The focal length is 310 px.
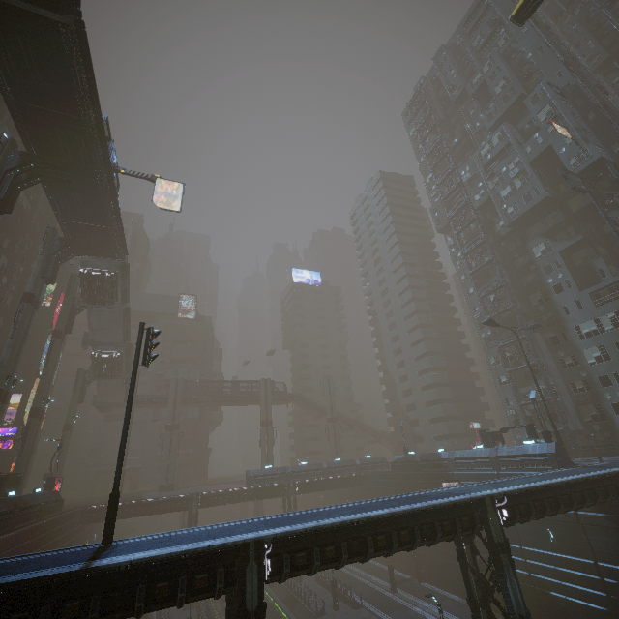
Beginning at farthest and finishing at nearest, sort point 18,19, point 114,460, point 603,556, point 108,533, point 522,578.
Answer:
1. point 114,460
2. point 522,578
3. point 603,556
4. point 18,19
5. point 108,533

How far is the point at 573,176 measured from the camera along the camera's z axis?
116ft

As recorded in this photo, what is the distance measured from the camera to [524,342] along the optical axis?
41875 mm

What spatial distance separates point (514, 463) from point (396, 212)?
61.2m

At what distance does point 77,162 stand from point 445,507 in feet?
117

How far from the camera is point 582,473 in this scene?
70.5ft

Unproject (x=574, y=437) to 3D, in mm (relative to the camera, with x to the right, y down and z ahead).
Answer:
(32329, 15605, 37688)

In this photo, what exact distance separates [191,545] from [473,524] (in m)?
14.3

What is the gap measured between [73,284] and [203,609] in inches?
1655

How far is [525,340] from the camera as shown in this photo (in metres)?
41.8

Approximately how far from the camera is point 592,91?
43.6m

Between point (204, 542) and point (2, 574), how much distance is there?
20.7ft

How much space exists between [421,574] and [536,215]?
48.9m

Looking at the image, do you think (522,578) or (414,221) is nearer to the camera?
(522,578)

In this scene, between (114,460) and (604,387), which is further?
(114,460)

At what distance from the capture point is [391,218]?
75125 millimetres

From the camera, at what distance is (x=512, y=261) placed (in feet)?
151

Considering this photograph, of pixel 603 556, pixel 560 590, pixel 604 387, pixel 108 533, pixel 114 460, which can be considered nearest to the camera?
pixel 108 533

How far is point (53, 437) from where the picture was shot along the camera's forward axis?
66.6 m

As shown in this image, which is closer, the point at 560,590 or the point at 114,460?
the point at 560,590

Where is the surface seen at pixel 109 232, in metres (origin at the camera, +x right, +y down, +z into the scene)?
(-21.30, -8.20, 33.00)

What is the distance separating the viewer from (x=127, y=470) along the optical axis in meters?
60.9

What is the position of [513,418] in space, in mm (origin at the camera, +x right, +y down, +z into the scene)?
(28800, 15392, 43781)
